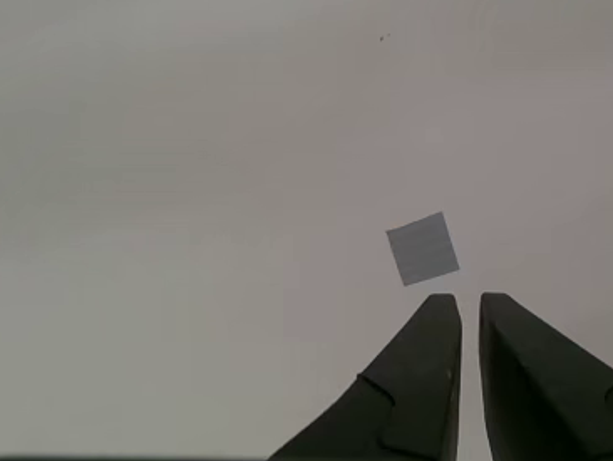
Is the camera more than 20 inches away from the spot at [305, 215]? No
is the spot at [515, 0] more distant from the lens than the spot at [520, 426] Yes
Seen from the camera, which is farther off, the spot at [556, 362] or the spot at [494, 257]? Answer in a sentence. In this photo, of the spot at [556, 362] and the spot at [494, 257], the more distant one is the spot at [494, 257].
